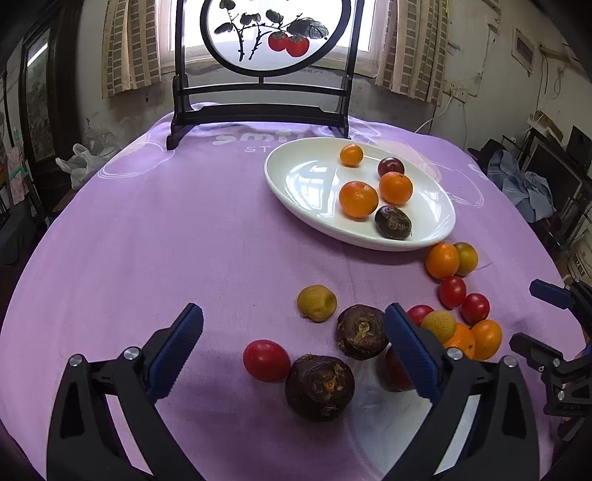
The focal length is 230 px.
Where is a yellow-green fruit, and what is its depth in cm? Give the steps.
Pixel: (317, 303)
Endpoints: (307, 317), (326, 288)
Apparent size = √((326 − 307)² + (317 − 288)²) = 35 px
Physical size ≈ 2.6 cm
Depth = focal length × physical size / apparent size = 230 × 2.6 / 35 = 17.1 cm
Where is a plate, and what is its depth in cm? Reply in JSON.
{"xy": [305, 172], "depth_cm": 30.6}
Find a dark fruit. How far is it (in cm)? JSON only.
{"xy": [319, 383], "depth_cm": 11.4}
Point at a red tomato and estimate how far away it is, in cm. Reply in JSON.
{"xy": [266, 359], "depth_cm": 12.2}
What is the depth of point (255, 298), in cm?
17.6
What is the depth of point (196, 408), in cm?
11.0
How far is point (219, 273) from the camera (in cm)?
18.7
